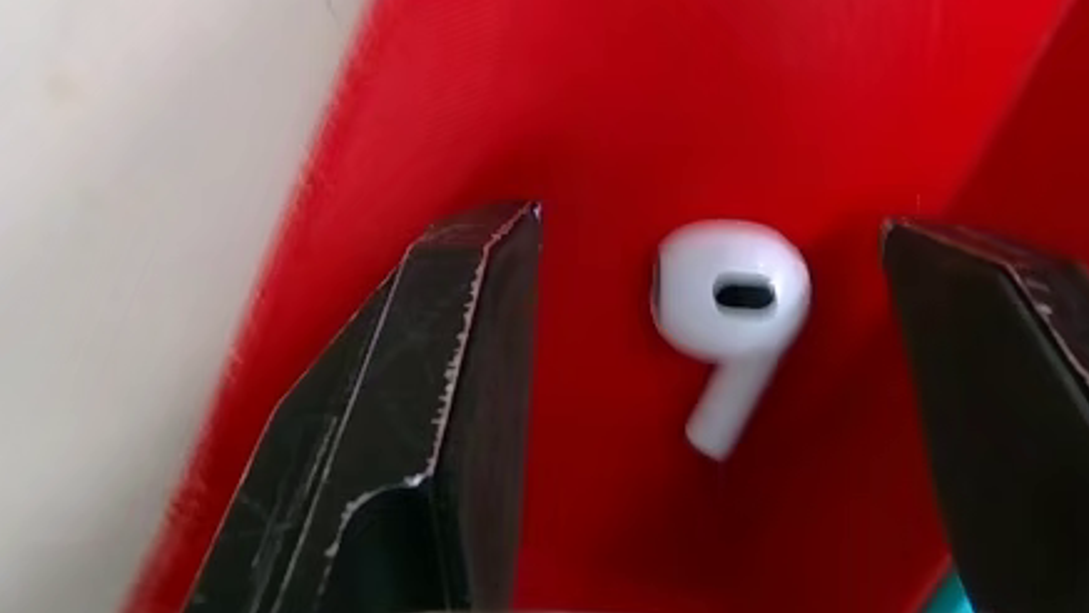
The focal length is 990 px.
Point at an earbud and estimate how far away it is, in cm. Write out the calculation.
Position in the image: (733, 290)
Edges: (669, 340), (793, 340)
Size in pixels = 793 − 669 = 124 px
Physical size ≈ 1.4 cm
Distance from the camera = focal length × physical size ÷ size in pixels = 990 × 1.4 ÷ 124 = 11.2 cm
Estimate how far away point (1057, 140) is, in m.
0.099
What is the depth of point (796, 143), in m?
0.108
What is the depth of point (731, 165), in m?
0.107
